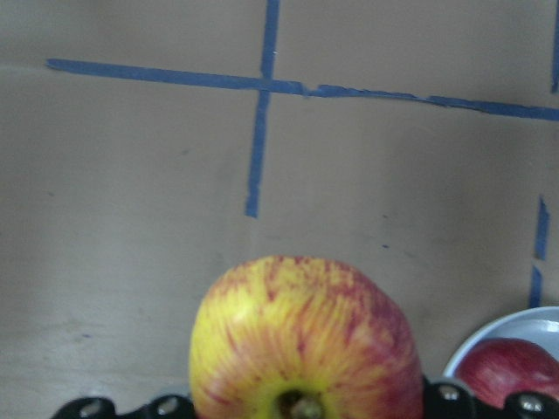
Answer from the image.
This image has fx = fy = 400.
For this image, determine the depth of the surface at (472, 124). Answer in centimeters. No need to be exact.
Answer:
About 32 cm
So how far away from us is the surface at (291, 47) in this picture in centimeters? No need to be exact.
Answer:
About 31 cm
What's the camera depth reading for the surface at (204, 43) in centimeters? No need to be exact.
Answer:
About 31 cm
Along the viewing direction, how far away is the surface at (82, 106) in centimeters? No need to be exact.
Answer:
About 31 cm
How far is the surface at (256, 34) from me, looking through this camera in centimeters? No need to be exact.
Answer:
About 31 cm
